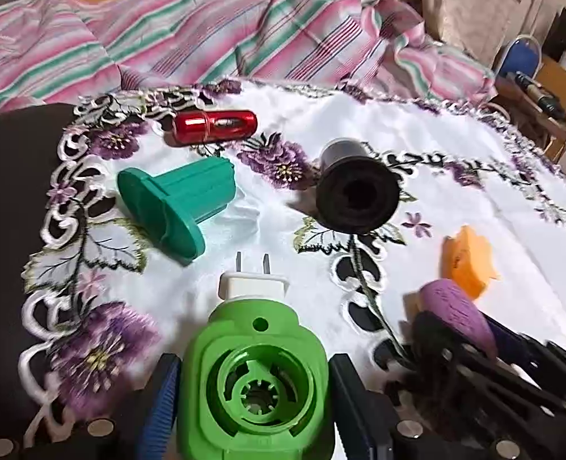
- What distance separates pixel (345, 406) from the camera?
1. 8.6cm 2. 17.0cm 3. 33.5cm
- 1. 8.6cm
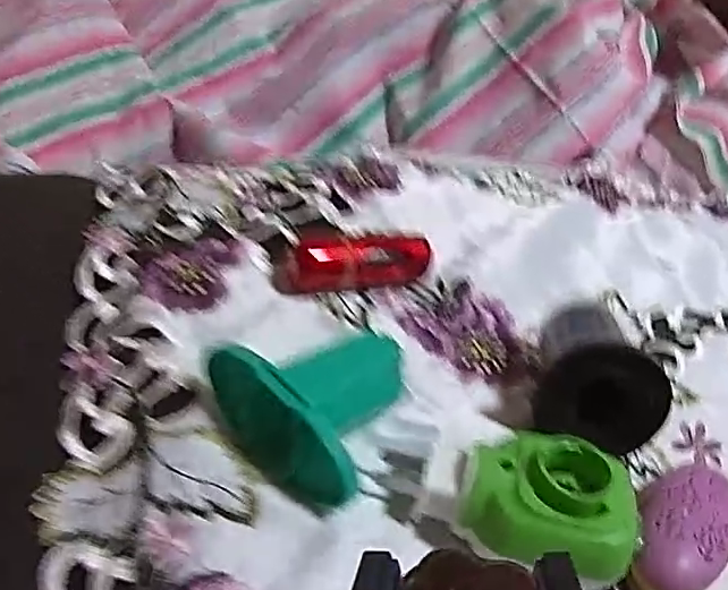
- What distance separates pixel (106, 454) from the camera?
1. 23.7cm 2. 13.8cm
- 1. 23.7cm
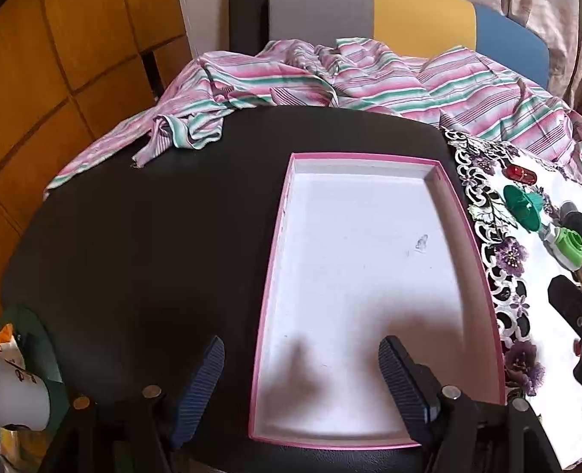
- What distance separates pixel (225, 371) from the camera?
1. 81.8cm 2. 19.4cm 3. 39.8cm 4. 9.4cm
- 2. 19.4cm
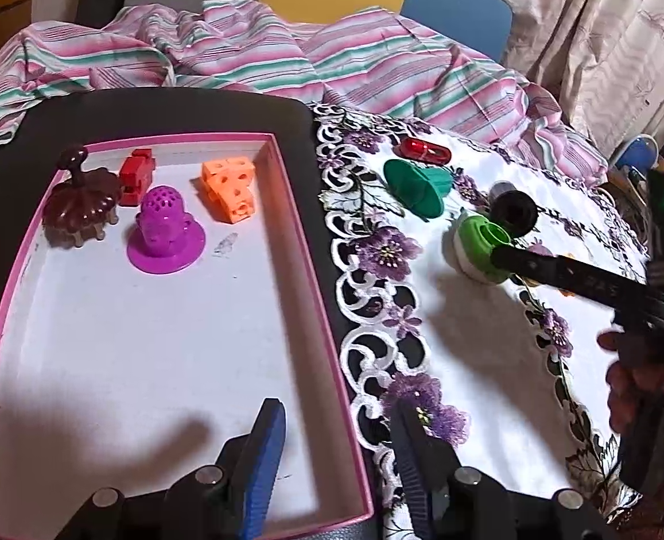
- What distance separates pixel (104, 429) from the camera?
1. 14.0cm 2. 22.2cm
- 1. 14.0cm
